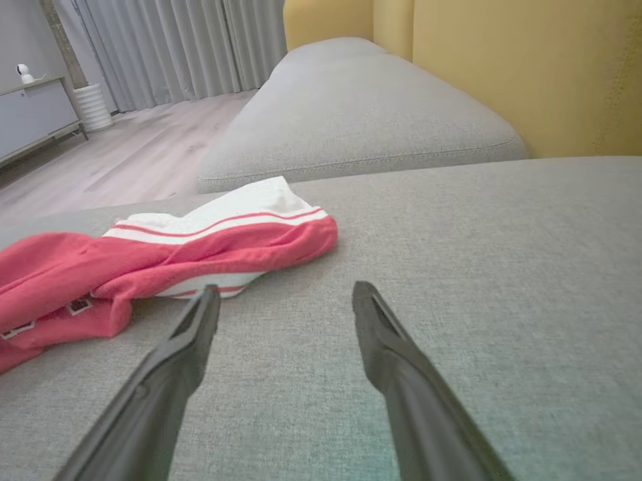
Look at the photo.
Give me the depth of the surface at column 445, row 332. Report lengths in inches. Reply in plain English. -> Relative to the camera, the surface at column 445, row 332 sits at a depth of 6.8in.
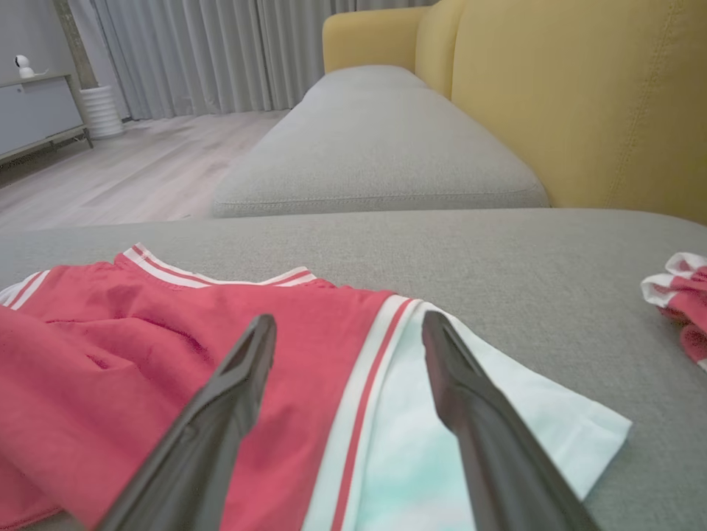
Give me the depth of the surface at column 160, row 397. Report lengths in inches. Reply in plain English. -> Relative to the camera, the surface at column 160, row 397 sits at a depth of 6.0in.
